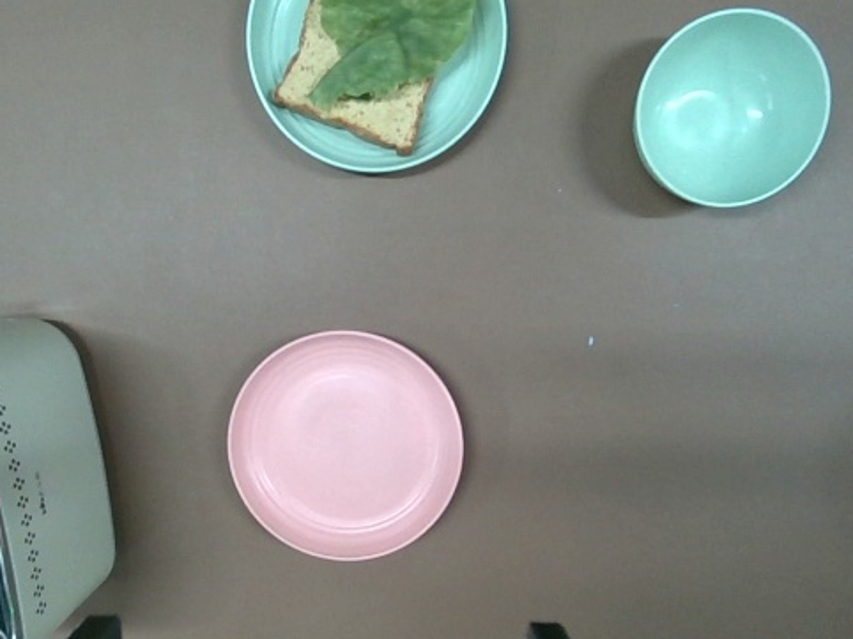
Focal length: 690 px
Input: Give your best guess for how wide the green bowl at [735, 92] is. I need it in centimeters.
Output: Approximately 13.2 centimeters.
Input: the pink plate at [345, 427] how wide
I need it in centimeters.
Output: It's about 20.0 centimeters across.
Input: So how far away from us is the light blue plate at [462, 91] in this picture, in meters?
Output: The camera is 0.530 meters from the light blue plate at [462, 91].
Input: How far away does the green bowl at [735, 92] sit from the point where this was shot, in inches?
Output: 20.3 inches from the camera.
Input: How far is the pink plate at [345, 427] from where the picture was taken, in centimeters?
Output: About 59.5 centimeters.
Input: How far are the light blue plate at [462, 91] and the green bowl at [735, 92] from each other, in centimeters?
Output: Estimated: 20.6 centimeters.
